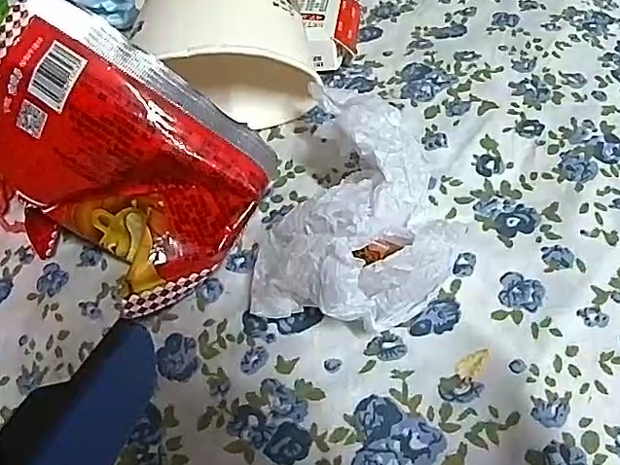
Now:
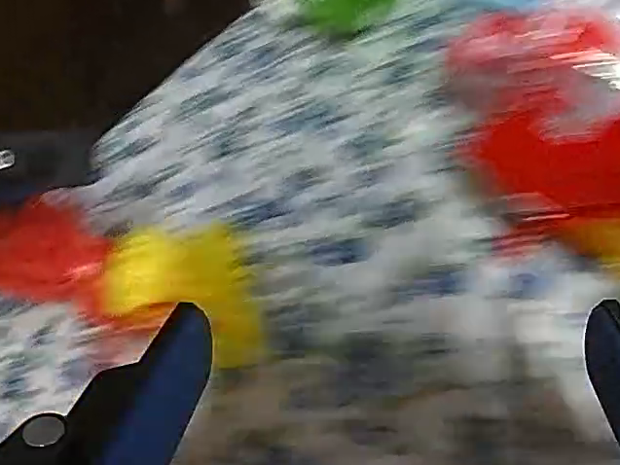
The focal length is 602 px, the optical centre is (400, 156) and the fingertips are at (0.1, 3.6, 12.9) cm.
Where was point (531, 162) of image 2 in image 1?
[11, 167]
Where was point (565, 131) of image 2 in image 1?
[31, 132]
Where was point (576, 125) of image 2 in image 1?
[38, 123]
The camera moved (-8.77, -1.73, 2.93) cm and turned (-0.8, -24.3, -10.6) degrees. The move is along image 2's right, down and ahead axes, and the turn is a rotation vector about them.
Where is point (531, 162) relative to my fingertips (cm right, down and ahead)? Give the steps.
Same point in image 1: (11, 167)
Lens distortion: too large to triangulate
Estimated depth ≈ 18.2 cm
Right of the camera = (x - centre x) * depth / focal length = (531 - 400) * 18.2 / 602 = 4.0 cm
Down from the camera = (y - centre y) * depth / focal length = (162 - 156) * 18.2 / 602 = 0.2 cm
Offset = (right, down, depth) - fingertips = (4.0, 0.2, 18.2) - (0.1, 3.6, 12.9) = (3.9, -3.4, 5.3) cm
Between the fingers? no
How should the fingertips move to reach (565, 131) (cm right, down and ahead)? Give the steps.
Same point in image 1: (31, 132)
Lens distortion: too large to triangulate
Estimated depth ≈ 17.4 cm
Right of the camera = (x - centre x) * depth / focal length = (565 - 400) * 17.4 / 602 = 4.8 cm
Down from the camera = (y - centre y) * depth / focal length = (131 - 156) * 17.4 / 602 = -0.7 cm
Offset = (right, down, depth) - fingertips = (4.8, -0.7, 17.4) - (0.1, 3.6, 12.9) = (4.7, -4.3, 4.5) cm
Between the fingers? no
